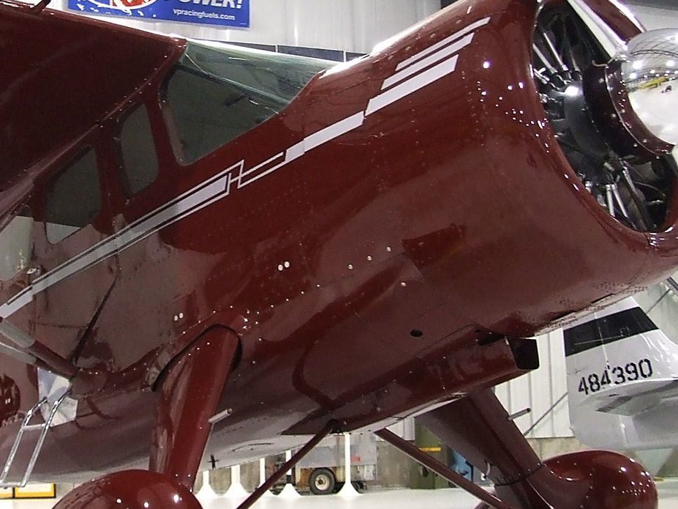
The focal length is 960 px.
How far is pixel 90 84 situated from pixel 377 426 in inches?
77.3

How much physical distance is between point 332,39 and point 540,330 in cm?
1431

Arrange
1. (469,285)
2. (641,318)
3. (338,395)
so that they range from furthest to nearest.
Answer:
1. (641,318)
2. (338,395)
3. (469,285)

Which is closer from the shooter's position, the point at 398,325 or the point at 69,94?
the point at 398,325

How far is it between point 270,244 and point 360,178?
0.46 meters

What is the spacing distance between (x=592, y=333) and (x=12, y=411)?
33.8 feet

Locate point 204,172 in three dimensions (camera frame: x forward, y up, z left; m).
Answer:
(3.84, 0.33, 0.54)

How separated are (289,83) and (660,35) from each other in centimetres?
137

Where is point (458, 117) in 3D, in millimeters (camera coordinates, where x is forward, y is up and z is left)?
(3064, 428, -366)

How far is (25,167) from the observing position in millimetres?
4805

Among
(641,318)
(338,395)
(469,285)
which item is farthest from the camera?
(641,318)

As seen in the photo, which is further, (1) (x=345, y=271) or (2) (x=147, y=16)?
(2) (x=147, y=16)

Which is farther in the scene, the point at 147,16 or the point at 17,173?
the point at 147,16

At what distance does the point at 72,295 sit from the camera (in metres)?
4.46

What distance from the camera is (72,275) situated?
4.46 meters

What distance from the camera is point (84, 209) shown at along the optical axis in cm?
443

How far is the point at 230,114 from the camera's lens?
3842 millimetres

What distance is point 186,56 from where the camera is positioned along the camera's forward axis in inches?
161

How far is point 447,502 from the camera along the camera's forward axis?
12.3 meters

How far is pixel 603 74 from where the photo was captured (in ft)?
10.4

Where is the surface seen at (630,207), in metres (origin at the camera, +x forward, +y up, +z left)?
(3.42, 0.16, -0.97)

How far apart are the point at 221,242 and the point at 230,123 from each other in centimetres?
50

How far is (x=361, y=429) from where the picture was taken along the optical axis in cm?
421
